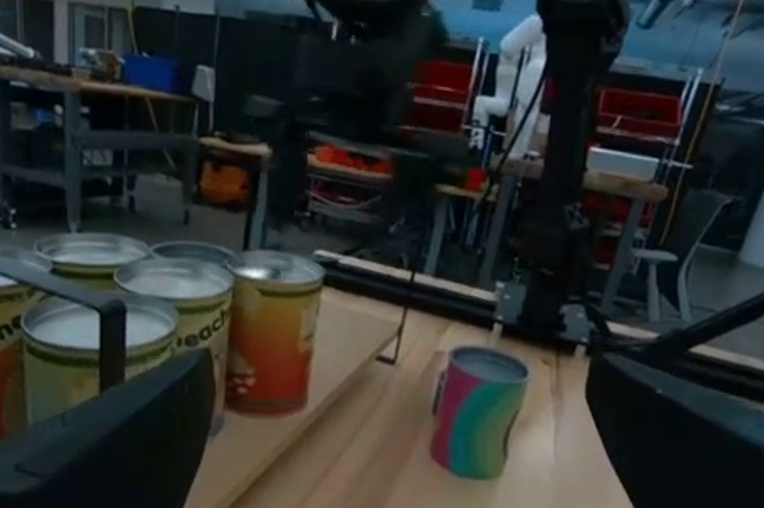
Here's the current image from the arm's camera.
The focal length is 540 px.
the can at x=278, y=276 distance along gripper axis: 24.4cm.
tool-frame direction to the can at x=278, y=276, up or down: Down.
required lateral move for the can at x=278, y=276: Left.
